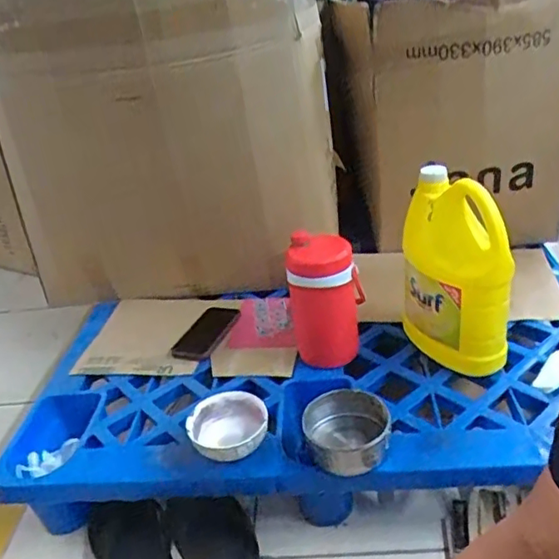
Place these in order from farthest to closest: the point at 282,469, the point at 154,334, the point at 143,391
the point at 154,334, the point at 143,391, the point at 282,469

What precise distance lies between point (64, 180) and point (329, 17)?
0.699 m

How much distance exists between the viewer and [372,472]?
2.706 feet

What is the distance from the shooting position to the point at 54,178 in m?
1.081

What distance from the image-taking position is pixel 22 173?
1.051m

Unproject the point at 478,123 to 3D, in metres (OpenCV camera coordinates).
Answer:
(0.378, -0.296, 1.130)

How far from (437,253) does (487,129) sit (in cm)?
37.6

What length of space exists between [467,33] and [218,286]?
73.6 centimetres

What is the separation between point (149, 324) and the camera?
119.8cm

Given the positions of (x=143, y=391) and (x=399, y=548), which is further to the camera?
(x=143, y=391)

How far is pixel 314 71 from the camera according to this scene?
1.103m

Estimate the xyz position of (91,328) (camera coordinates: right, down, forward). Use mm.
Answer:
(-392, 101, 1239)

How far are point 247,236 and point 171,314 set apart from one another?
0.797ft

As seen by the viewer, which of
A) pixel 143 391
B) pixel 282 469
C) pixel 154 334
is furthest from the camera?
pixel 154 334

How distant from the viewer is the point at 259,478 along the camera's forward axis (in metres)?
0.841

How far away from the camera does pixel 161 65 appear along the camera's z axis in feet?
2.978

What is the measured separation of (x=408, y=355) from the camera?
1.013m

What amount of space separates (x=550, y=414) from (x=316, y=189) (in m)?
0.645

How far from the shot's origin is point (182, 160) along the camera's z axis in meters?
1.116

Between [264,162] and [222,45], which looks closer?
[222,45]

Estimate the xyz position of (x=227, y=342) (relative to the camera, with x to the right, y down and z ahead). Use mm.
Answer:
(-100, 120, 1139)

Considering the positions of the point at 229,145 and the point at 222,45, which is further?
the point at 229,145

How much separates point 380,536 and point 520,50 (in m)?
0.865
